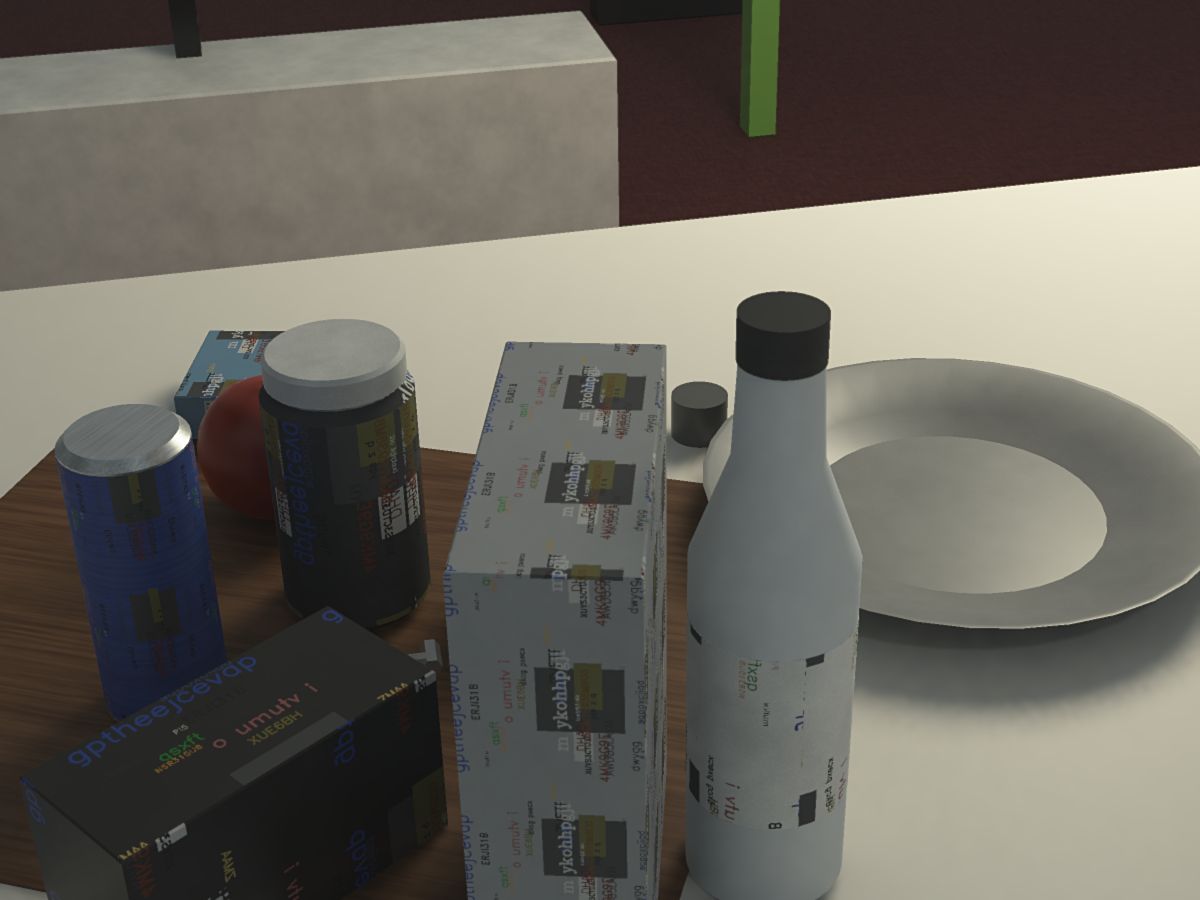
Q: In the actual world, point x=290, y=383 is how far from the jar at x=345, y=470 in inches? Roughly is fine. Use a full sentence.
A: The 3D distance between point x=290, y=383 and the jar at x=345, y=470 comes to 2 in.
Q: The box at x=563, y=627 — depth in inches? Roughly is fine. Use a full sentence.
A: The range from the camera to the box at x=563, y=627 is 20 in.
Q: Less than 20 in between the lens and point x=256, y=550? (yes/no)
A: no
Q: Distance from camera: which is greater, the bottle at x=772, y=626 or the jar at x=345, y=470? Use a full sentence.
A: Of the bottle at x=772, y=626 and the jar at x=345, y=470, the one with the larger depth is the jar.
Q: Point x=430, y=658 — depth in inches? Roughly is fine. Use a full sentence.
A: The depth of point x=430, y=658 is 31 in.
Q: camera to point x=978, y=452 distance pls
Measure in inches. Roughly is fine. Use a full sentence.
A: In this image, the depth of point x=978, y=452 is roughly 36 in.
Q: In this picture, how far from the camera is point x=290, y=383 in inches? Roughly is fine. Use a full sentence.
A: The distance between the lens and point x=290, y=383 is 29 in.
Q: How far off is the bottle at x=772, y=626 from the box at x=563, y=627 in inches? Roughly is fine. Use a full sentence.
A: distance from the box at x=563, y=627 to the bottle at x=772, y=626 is roughly 4 in
